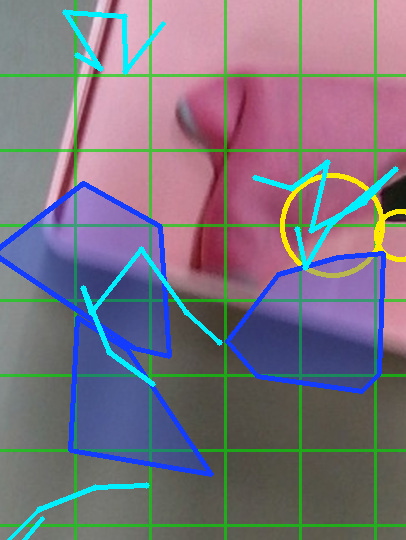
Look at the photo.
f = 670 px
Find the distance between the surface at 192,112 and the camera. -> 0.398 m.
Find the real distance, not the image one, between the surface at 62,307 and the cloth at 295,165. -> 0.157 m.
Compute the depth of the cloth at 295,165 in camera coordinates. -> 0.403 m.
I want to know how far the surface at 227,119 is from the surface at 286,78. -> 0.044 m.
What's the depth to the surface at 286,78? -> 0.414 m.
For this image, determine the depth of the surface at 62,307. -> 0.382 m.
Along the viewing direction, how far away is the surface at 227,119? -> 0.402 m.
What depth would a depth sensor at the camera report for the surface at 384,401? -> 0.444 m.
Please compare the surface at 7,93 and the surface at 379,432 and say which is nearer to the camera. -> The surface at 7,93.
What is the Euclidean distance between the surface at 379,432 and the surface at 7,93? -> 0.312 m.
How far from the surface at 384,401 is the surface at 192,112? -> 0.222 m.
